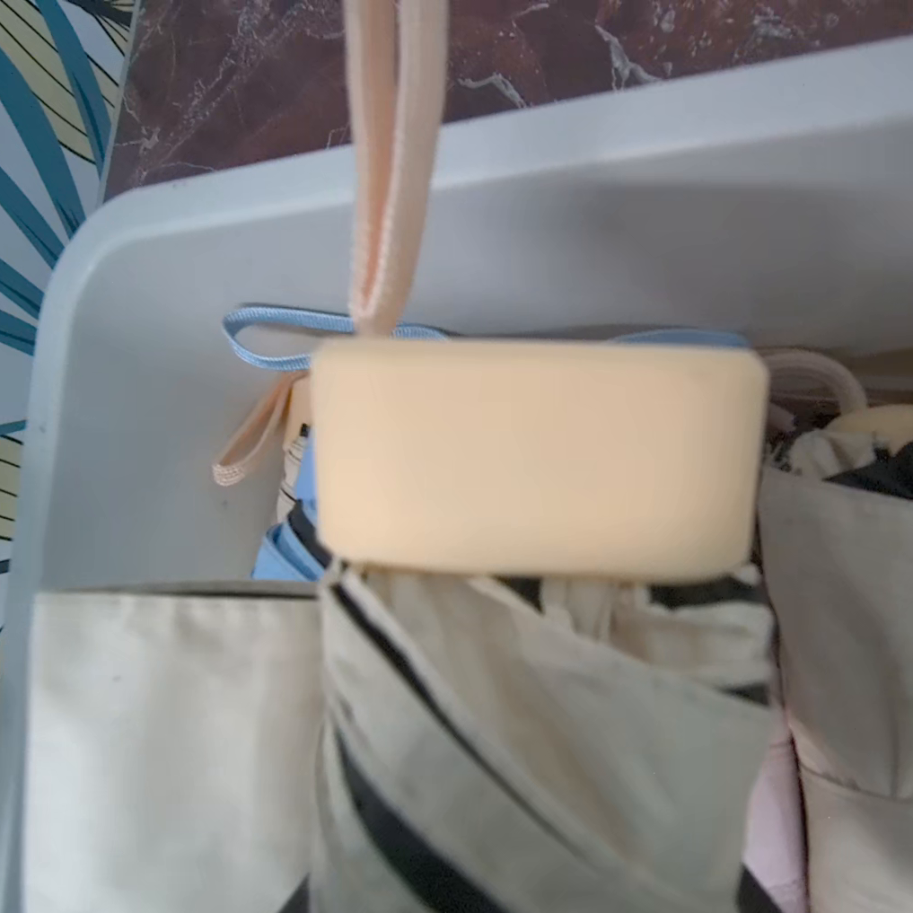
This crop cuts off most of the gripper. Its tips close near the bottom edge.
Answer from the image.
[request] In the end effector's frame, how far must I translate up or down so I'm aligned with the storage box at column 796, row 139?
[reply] 96 mm up
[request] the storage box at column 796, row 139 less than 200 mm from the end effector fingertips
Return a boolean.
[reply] true
